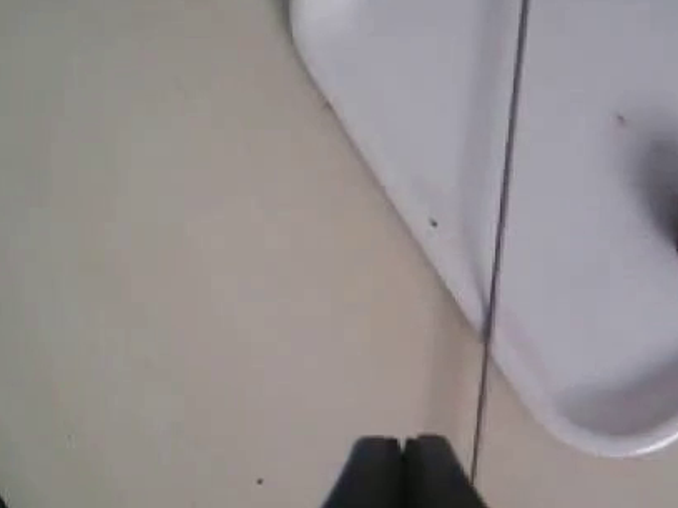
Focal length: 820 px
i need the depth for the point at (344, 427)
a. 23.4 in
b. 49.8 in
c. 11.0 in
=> c. 11.0 in
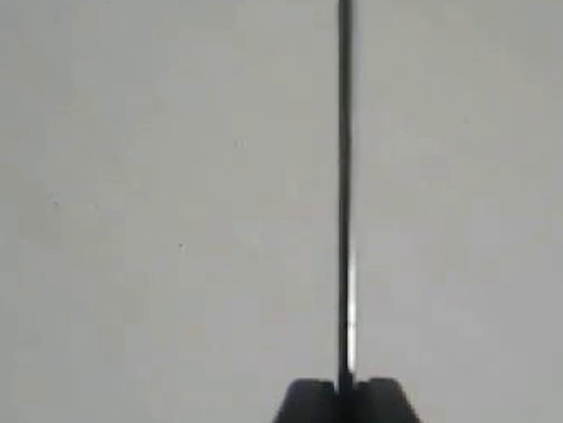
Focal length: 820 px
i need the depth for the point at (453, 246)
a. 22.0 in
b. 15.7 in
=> b. 15.7 in
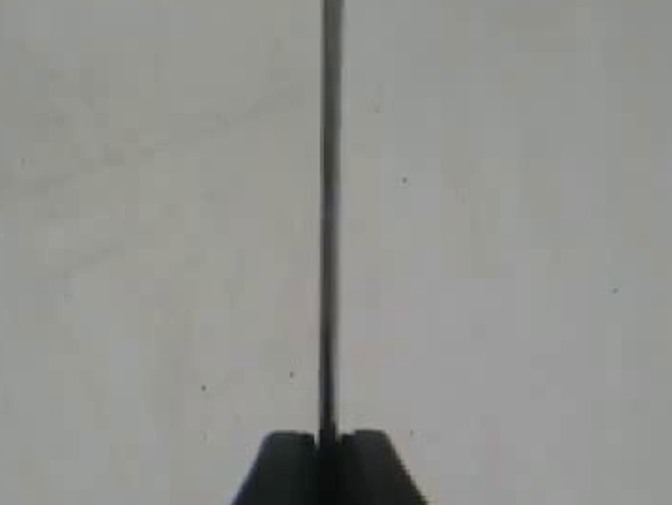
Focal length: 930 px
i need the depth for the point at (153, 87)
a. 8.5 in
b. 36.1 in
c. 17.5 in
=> a. 8.5 in
